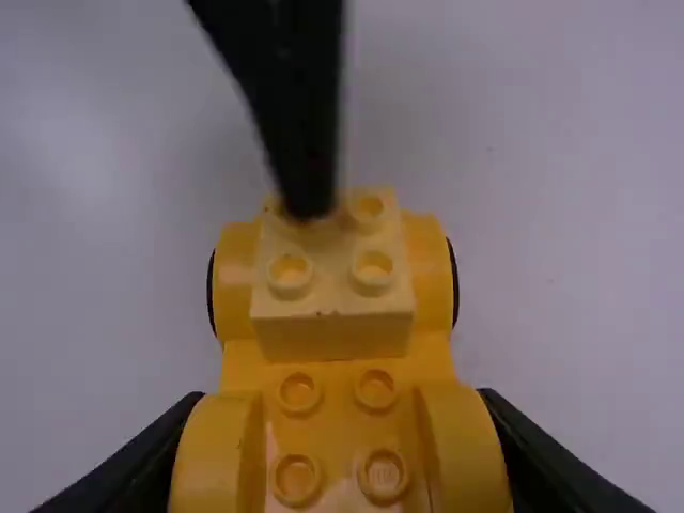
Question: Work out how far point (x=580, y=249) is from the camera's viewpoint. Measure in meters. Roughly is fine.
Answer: about 0.14 metres

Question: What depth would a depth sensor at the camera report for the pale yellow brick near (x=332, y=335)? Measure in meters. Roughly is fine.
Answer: about 0.08 metres

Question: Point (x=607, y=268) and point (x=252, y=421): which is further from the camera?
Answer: point (x=607, y=268)

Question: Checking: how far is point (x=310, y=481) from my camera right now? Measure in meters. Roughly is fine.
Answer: about 0.07 metres

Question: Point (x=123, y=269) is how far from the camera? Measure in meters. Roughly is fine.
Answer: about 0.14 metres

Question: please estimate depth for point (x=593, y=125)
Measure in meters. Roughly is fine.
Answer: about 0.18 metres

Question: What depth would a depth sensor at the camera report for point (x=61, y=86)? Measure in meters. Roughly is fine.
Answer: about 0.22 metres

